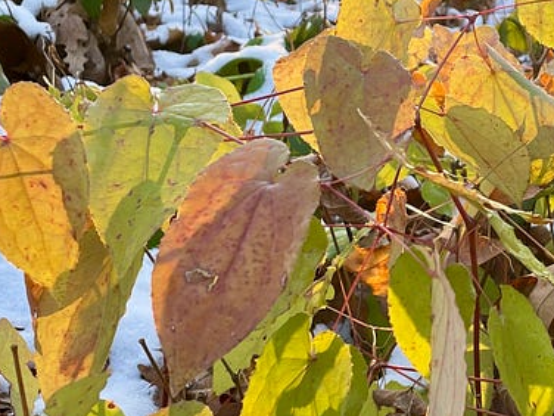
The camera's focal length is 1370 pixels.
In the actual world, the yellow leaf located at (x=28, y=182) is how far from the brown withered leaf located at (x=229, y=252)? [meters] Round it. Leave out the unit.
0.08
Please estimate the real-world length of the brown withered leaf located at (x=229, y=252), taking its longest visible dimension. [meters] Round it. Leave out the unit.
0.07
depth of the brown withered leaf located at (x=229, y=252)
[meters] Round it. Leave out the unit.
0.39
